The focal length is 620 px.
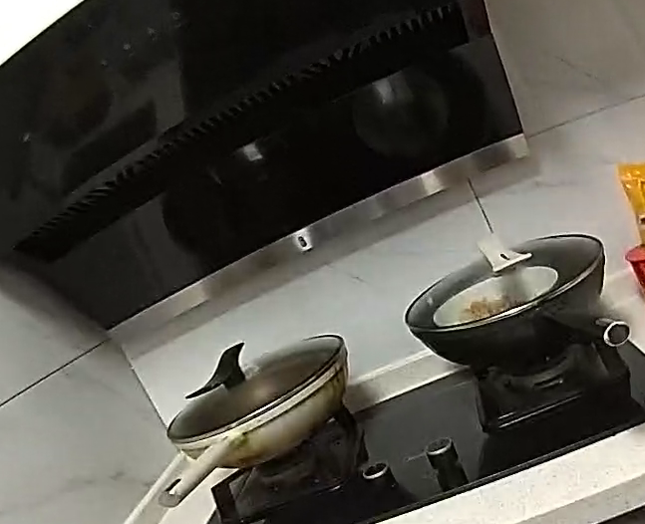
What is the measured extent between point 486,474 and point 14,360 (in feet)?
2.50

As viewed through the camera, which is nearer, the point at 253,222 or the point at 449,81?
the point at 449,81

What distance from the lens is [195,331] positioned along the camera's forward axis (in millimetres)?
1246

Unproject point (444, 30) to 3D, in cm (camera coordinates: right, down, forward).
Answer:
(18.0, -35.6, 87.4)

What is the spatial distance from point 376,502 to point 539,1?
3.124ft

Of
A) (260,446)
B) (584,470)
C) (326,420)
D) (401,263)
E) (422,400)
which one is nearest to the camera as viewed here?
(584,470)

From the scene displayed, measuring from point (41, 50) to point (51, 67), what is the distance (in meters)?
0.03

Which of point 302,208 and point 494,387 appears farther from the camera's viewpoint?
point 302,208

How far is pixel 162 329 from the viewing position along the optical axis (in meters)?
1.25

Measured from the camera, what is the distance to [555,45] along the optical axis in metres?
1.08

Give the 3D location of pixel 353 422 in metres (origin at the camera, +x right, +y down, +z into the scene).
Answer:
(0.055, 0.278, 1.046)

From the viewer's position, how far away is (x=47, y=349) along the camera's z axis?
103.4cm

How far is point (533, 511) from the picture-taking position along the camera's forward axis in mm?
594

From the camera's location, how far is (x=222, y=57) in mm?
809

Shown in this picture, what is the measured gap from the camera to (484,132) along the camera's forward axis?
1.02 metres

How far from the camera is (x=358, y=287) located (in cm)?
118.9

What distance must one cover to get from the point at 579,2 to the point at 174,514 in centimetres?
126.3

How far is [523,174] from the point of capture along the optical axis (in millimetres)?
1116

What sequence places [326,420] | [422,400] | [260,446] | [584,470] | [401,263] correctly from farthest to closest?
[401,263] > [422,400] > [326,420] > [260,446] > [584,470]

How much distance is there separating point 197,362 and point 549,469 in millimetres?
796

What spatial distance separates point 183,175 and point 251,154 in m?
0.12

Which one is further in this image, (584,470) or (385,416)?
(385,416)

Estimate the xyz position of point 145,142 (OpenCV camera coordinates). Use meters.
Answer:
(-0.250, -0.182, 0.864)
